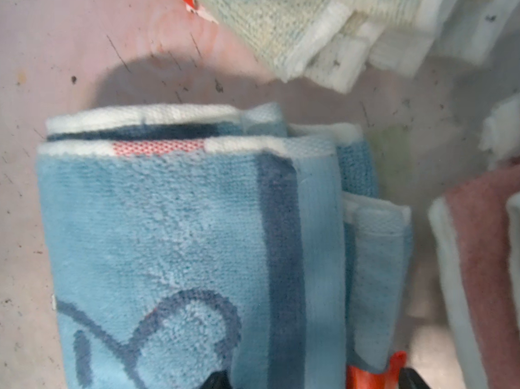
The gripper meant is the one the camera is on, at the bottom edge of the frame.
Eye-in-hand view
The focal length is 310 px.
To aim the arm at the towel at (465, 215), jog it 4.5 cm right and 4.7 cm up.
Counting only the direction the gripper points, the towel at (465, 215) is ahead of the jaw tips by 1.5 cm.
